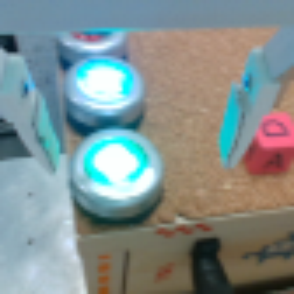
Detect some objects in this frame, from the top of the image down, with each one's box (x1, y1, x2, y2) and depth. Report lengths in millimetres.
- round silver push light: [56, 32, 126, 66], 335 mm
- round silver push light: [63, 56, 144, 130], 296 mm
- red letter cube: [245, 112, 294, 175], 285 mm
- round silver push light: [70, 130, 164, 220], 252 mm

